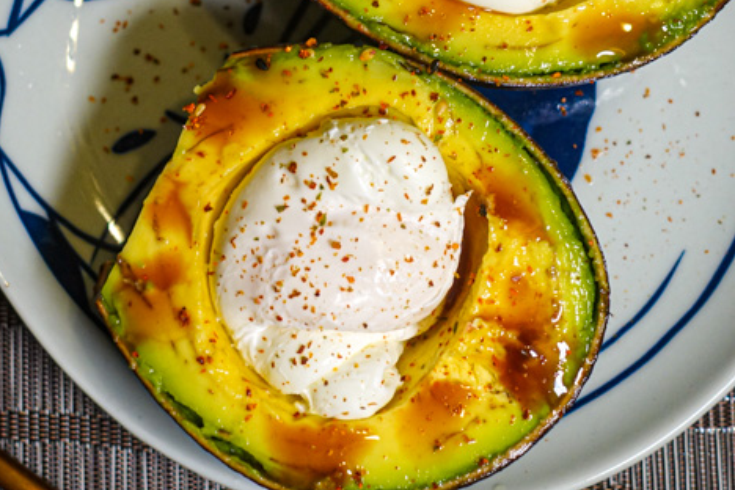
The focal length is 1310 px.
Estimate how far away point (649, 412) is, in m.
0.290
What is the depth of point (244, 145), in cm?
25.3
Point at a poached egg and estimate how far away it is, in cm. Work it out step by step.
Position in the image: (338, 259)
Edge pixels: (294, 394), (382, 118)
Span in pixels = √((382 − 294)² + (394 − 118)²) = 290 px
Actual span ≈ 5.6 cm
Distance from the camera = focal length × actual span ÷ span in pixels = 1310 × 5.6 ÷ 290 = 25.3 cm
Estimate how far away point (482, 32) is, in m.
0.257
